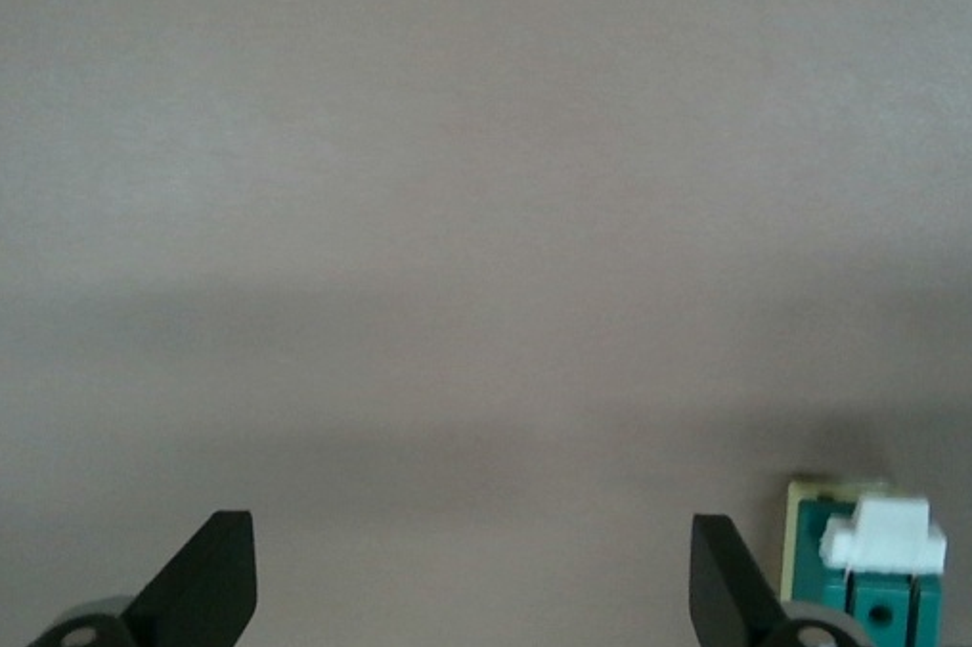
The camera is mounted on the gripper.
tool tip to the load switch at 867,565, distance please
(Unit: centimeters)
Approx. 16.7 cm.

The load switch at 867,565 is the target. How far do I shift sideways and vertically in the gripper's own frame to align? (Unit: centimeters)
13.2 cm to the right / 4.7 cm down.

